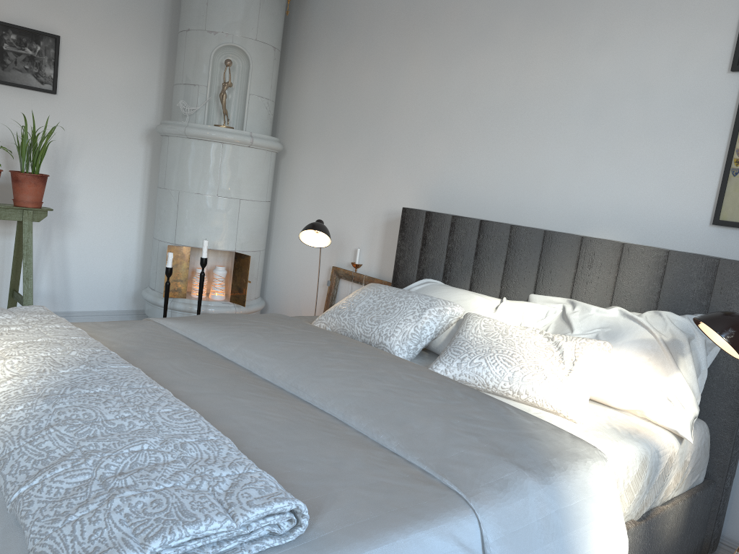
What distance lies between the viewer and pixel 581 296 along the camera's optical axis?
2.48 meters

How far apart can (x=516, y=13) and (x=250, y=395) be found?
2.21m

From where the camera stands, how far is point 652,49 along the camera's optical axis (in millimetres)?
2444

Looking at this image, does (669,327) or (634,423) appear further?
(669,327)

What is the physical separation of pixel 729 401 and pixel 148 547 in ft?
6.27

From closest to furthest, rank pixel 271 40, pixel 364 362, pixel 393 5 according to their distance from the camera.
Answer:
1. pixel 364 362
2. pixel 393 5
3. pixel 271 40

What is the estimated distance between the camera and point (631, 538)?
5.68ft

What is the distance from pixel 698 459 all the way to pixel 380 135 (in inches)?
90.6

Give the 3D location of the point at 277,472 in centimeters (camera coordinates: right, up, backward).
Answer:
(-18, -36, -125)

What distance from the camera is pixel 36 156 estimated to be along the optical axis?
332 cm

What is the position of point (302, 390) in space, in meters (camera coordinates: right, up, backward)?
(-0.18, -0.27, -1.69)

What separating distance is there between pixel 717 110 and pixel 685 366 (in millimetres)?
951

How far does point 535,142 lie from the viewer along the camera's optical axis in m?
2.83

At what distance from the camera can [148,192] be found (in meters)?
4.25

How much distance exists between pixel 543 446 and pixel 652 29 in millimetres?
1759

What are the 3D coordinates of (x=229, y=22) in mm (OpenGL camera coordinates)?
(-800, 1525, -3667)

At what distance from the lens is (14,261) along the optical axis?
348 centimetres

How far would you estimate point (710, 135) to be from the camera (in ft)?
7.51

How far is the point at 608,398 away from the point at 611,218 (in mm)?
852

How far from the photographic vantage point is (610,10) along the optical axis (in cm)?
257

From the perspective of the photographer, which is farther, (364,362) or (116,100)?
(116,100)

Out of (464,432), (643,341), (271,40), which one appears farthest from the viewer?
(271,40)

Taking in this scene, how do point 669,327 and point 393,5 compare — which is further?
point 393,5
